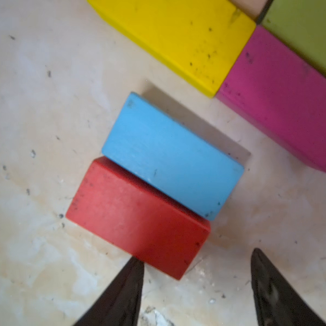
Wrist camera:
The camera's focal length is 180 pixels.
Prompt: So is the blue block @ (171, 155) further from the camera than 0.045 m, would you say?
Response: Yes

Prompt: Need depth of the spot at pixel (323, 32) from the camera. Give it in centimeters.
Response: 6.2 cm

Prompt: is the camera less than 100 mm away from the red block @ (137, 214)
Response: Yes

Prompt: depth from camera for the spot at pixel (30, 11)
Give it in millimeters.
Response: 93 mm

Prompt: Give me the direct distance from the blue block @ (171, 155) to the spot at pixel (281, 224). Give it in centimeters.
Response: 7.1 cm

